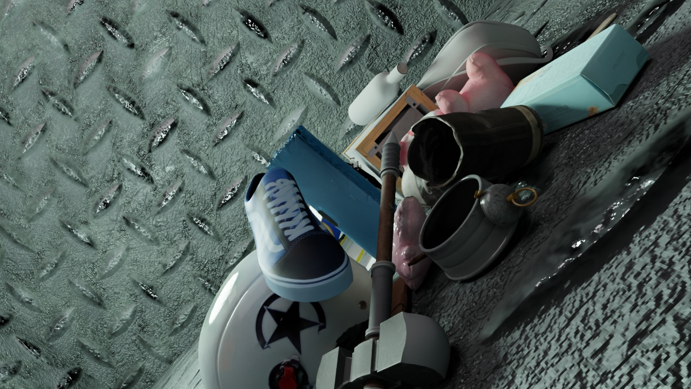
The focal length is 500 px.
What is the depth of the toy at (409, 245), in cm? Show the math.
Edge pixels: (403, 198), (415, 289)
Physical size parallel to the image plane ≈ 10.6 cm
Size in the image = √((415 − 403)² + (289 − 198)²) = 92 px
Distance = focal length × physical size / size in the image = 500 × 10.6 / 92 = 57.6 cm
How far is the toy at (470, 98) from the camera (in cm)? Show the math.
Edge pixels: (493, 59), (402, 166)
Physical size parallel to the image plane ≈ 21.0 cm
Size in the image = √((493 − 402)² + (166 − 59)²) = 140 px
Distance = focal length × physical size / size in the image = 500 × 21.0 / 140 = 75.0 cm
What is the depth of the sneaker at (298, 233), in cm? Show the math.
Edge pixels: (253, 176), (336, 295)
Physical size parallel to the image plane ≈ 16.0 cm
Size in the image = √((336 − 253)² + (295 − 176)²) = 145 px
Distance = focal length × physical size / size in the image = 500 × 16.0 / 145 = 55.2 cm
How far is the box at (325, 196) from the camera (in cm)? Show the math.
Edge pixels: (271, 157), (377, 243)
Physical size parallel to the image plane ≈ 19.6 cm
Size in the image = √((377 − 271)² + (243 − 157)²) = 136 px
Distance = focal length × physical size / size in the image = 500 × 19.6 / 136 = 72.1 cm
